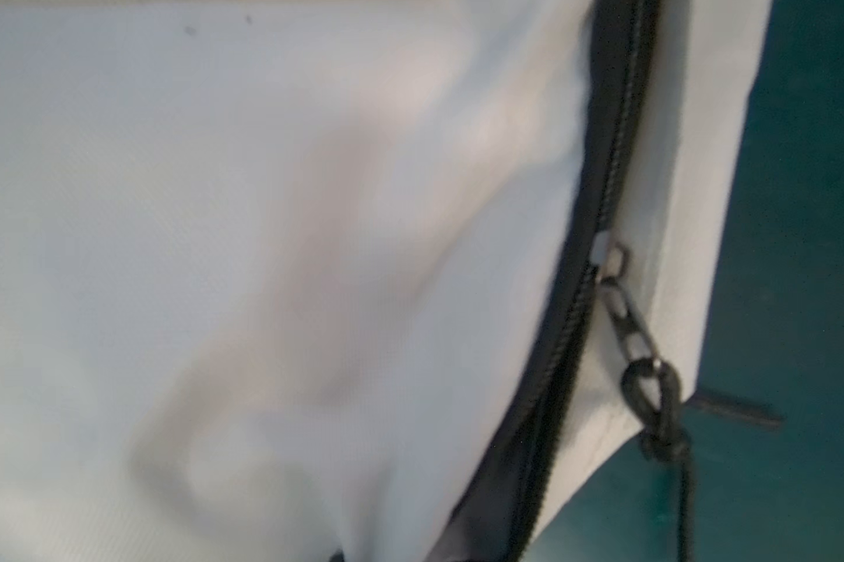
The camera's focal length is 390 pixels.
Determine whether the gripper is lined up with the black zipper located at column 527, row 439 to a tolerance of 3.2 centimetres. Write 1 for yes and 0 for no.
0
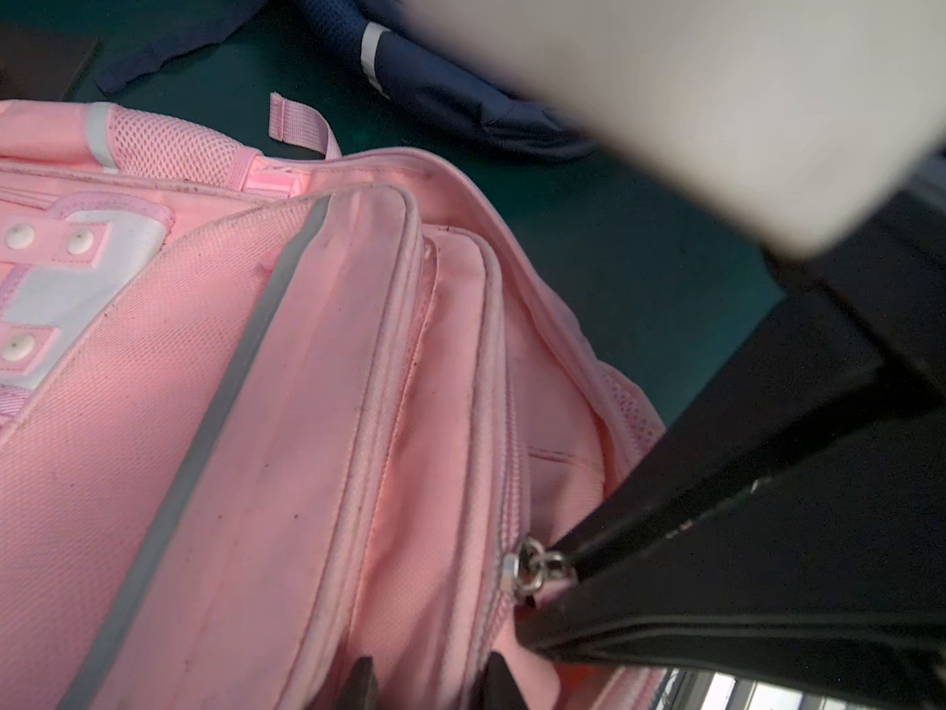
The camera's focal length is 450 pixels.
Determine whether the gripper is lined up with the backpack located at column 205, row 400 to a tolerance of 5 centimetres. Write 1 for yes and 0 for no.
0
